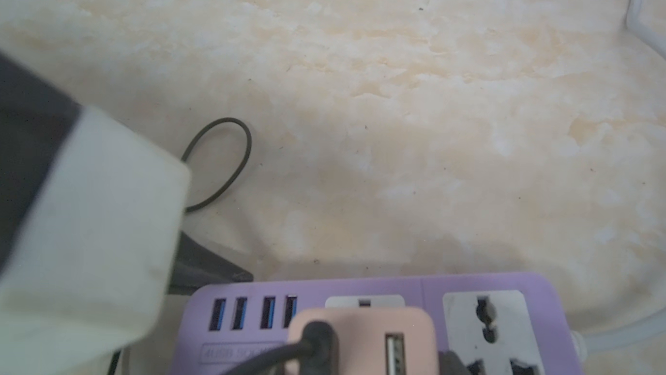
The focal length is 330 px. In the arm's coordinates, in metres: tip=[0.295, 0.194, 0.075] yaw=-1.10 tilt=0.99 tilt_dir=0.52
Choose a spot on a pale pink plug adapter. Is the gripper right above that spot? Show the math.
Pale pink plug adapter: pixel (389, 363)
Going straight down, the gripper lands at: (362, 352)
Offset right in the image ≈ 0.008 m
Offset up in the image ≈ -0.003 m
Image right, in the arm's axes = (cos(yaw), sin(yaw)) = (cos(-1.10), sin(-1.10)) = (0.454, -0.891)
Image up, in the arm's axes = (-sin(yaw), cos(yaw)) = (0.891, 0.454)
Move = offset right · image right + offset up · image up = 0.008 · (0.454, -0.891) + (-0.003) · (0.891, 0.454) = (0.001, -0.008) m
Goal = tip + move = (0.295, 0.194) + (0.001, -0.008) = (0.296, 0.186) m
Distance to move = √(0.001² + (-0.008)²) = 0.008 m
Lined up (within 0.02 m)? 0.008 < 0.02, so yes
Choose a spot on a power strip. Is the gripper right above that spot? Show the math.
Power strip: pixel (499, 314)
Going straight down, the gripper lands at: (362, 352)
Offset right in the image ≈ 0.049 m
Offset up in the image ≈ 0.012 m
Image right, in the arm's axes = (cos(yaw), sin(yaw)) = (cos(-1.10), sin(-1.10)) = (0.454, -0.891)
Image up, in the arm's axes = (-sin(yaw), cos(yaw)) = (0.891, 0.454)
Move = offset right · image right + offset up · image up = 0.049 · (0.454, -0.891) + 0.012 · (0.891, 0.454) = (0.033, -0.038) m
Goal = tip + move = (0.295, 0.194) + (0.033, -0.038) = (0.328, 0.156) m
Distance to move = √(0.033² + (-0.038)²) = 0.050 m
Lined up (within 0.02 m)? 0.050 ≥ 0.02, so no
